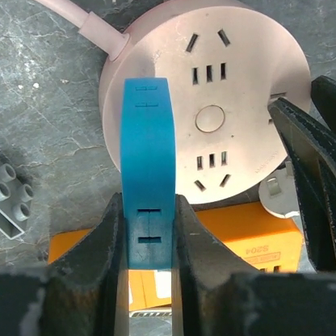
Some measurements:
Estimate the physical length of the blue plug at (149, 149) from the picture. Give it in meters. It measures roughly 0.068 meters.
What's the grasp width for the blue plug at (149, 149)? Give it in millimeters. I'd estimate 16 millimeters.
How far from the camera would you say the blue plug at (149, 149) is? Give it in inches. 4.0 inches, roughly.
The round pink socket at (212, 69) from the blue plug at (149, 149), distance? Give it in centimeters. My estimate is 6.6 centimeters.
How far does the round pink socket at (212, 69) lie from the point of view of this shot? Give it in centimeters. Maybe 15.0 centimeters.
